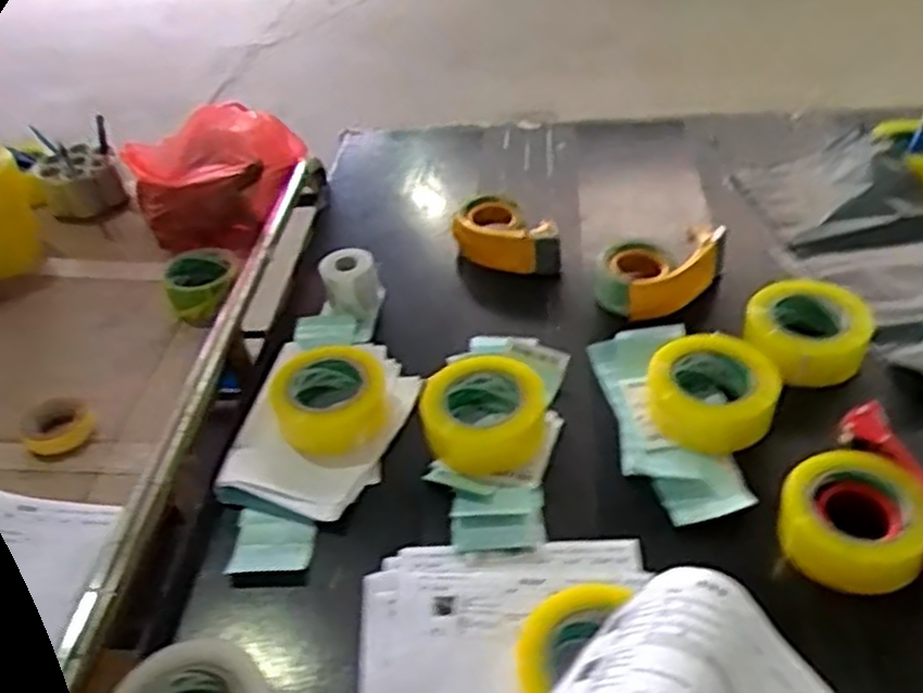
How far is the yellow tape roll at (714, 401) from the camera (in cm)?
87.8
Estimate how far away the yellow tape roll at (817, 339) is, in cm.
94.4
